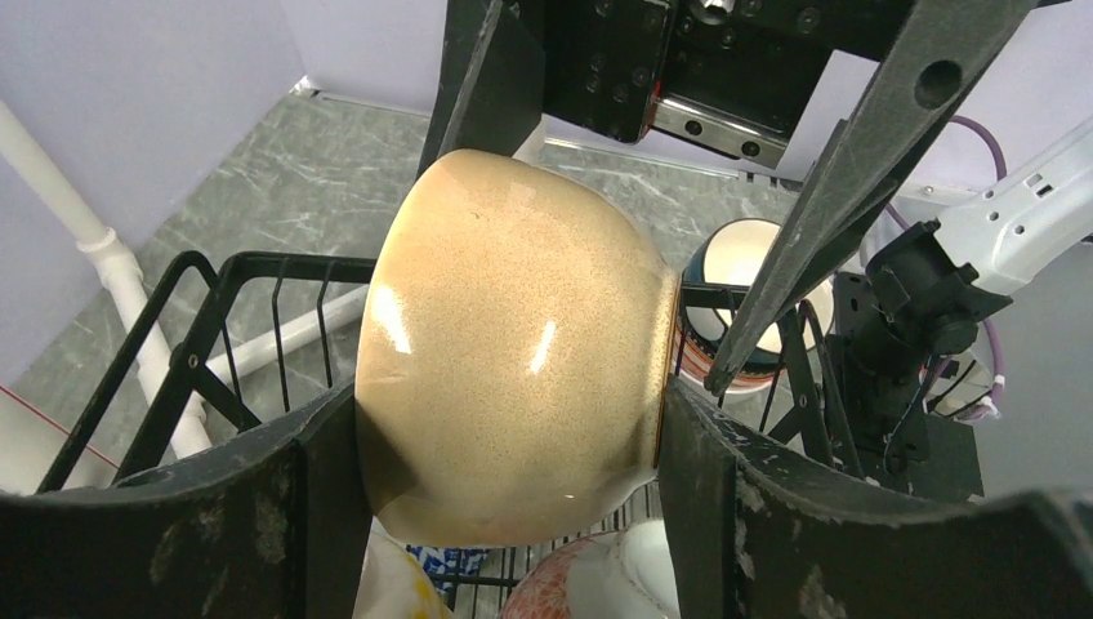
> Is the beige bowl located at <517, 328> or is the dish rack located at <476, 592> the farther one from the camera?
The dish rack
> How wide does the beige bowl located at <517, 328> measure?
6.7 centimeters
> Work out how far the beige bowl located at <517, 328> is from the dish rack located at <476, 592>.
34.6 centimeters
